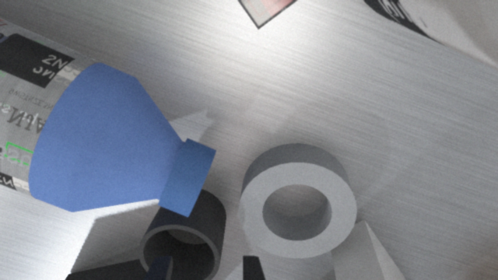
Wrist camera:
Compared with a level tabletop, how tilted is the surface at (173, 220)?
roughly 89 deg
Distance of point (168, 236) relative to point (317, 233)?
roughly 79mm
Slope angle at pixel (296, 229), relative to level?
roughly 90 deg
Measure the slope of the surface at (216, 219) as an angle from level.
roughly 87 deg
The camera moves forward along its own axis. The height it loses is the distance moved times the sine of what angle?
roughly 64 deg
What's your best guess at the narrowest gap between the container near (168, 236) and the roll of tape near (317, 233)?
roughly 11mm
